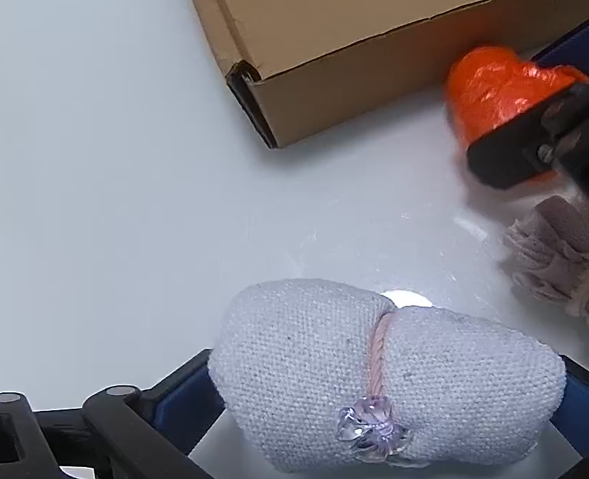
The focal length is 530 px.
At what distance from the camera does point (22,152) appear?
259 millimetres
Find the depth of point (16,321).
227 millimetres
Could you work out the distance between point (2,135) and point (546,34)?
286 millimetres
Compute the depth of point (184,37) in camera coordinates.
247 millimetres
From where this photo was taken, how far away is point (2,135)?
268 millimetres
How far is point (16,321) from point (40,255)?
34 millimetres
